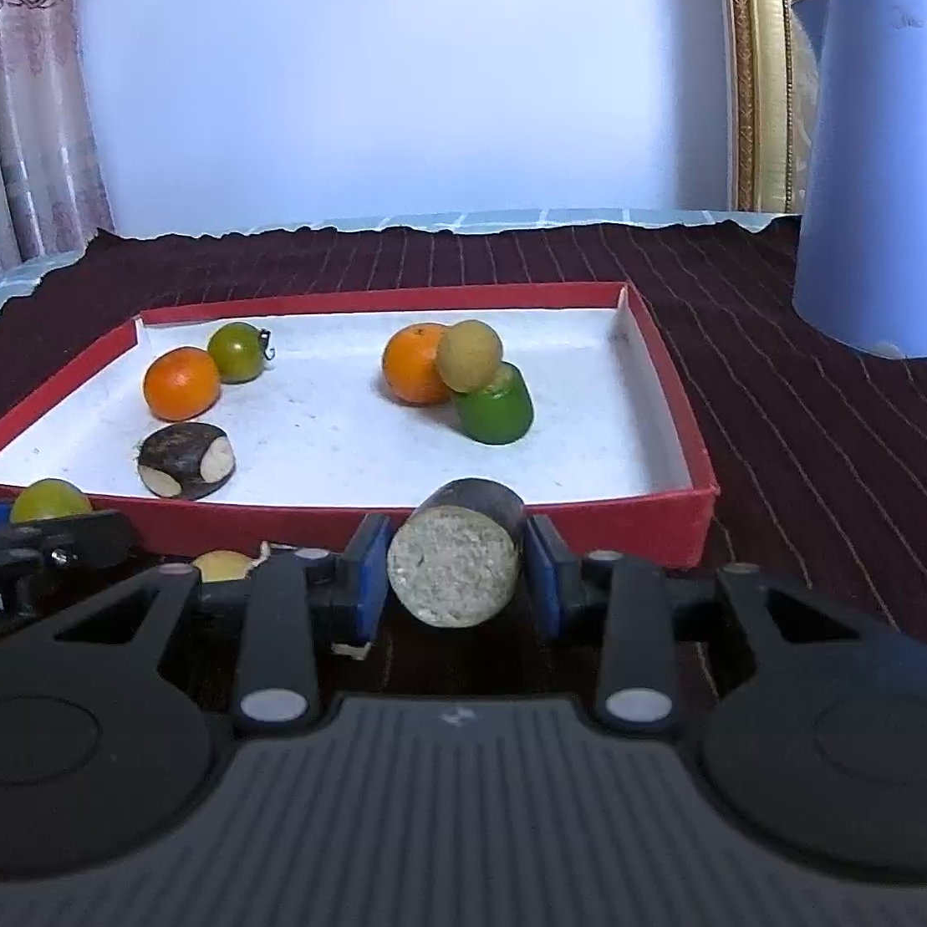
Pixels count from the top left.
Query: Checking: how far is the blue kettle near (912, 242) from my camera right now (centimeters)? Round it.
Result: About 28 centimeters.
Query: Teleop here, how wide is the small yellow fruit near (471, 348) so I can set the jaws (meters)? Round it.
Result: About 0.03 meters.
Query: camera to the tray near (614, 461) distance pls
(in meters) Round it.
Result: About 0.25 meters.
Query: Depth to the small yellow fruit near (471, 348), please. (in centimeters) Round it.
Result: About 25 centimeters.
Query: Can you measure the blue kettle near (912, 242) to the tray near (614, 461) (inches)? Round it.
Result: About 9 inches.
